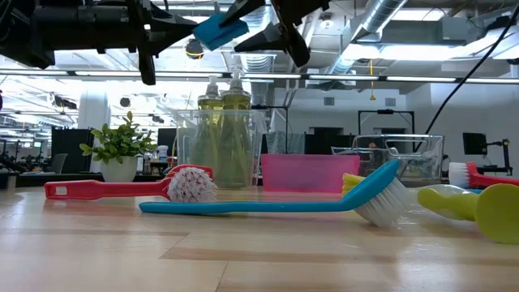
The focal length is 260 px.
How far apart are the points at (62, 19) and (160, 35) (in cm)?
12.0
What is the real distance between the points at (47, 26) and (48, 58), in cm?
4.1
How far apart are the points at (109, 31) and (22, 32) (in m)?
0.108
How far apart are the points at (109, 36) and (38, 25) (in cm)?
7.9
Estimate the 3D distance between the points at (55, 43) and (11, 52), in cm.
5.9
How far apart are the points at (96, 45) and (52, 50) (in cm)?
5.8
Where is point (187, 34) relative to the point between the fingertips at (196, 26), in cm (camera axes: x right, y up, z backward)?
-1.3, -1.5, 0.5
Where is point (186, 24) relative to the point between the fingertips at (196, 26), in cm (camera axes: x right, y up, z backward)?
-1.1, -0.6, 1.9
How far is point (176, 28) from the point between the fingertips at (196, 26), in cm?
3.8
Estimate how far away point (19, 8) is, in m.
0.354
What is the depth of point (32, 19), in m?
0.342
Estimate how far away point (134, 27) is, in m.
0.389
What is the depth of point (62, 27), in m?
0.345
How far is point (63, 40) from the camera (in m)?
0.354
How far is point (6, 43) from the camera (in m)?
0.344
